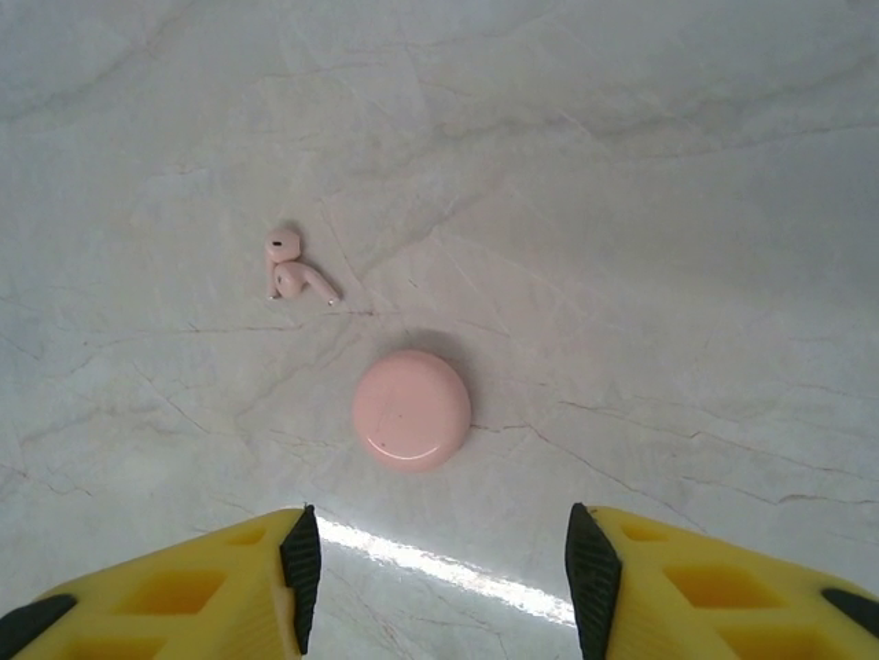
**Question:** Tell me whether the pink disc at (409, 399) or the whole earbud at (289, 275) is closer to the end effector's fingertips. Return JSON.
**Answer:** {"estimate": "pink disc"}

